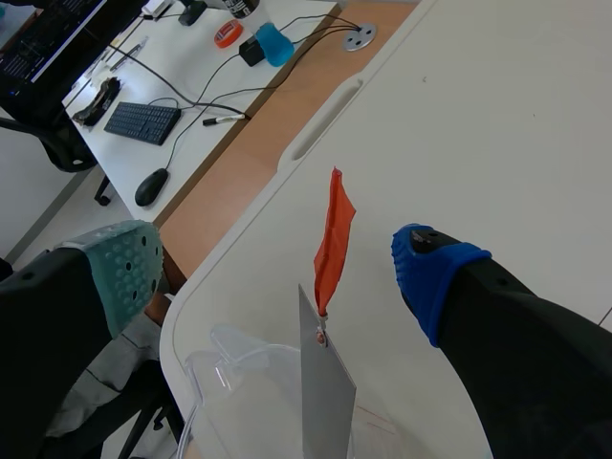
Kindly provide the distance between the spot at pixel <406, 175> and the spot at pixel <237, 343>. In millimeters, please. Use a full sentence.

A straight line from the spot at pixel <406, 175> to the spot at pixel <237, 343> would be 189mm long.

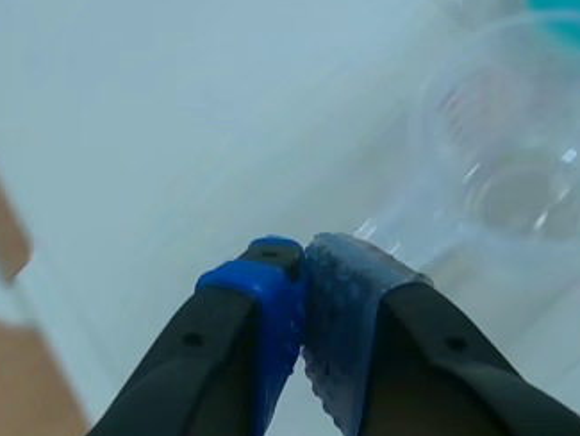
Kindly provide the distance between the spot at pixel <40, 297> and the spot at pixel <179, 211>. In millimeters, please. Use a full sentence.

A straight line from the spot at pixel <40, 297> to the spot at pixel <179, 211> would be 84mm long.

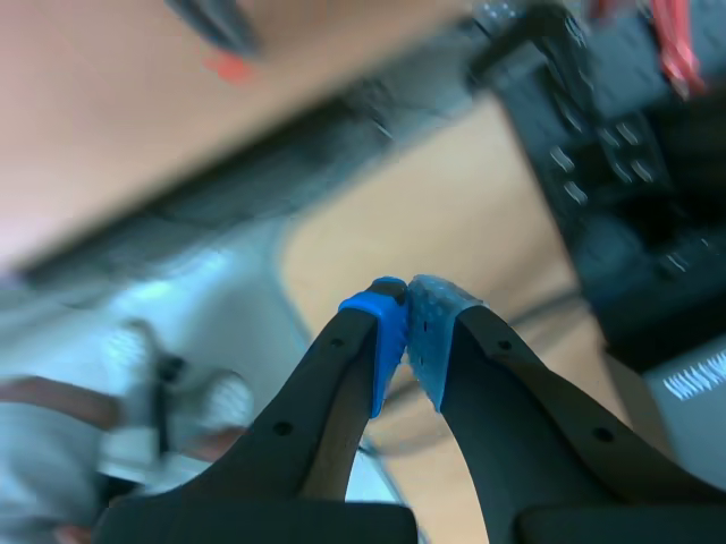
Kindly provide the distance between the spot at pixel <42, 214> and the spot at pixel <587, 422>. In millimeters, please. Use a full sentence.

A straight line from the spot at pixel <42, 214> to the spot at pixel <587, 422> would be 476mm long.

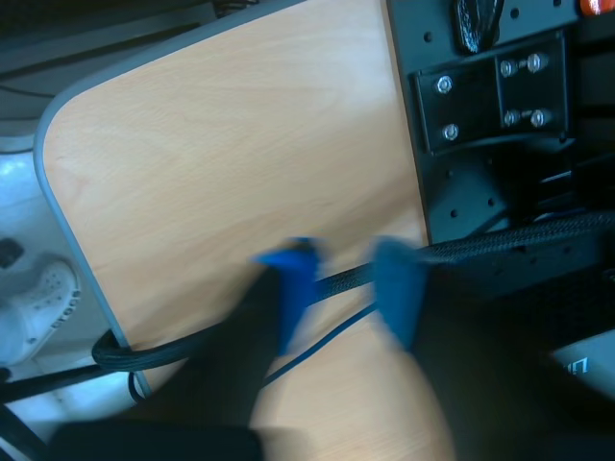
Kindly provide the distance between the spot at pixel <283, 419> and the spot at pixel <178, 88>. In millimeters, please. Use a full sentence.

A straight line from the spot at pixel <283, 419> to the spot at pixel <178, 88> would be 268mm long.

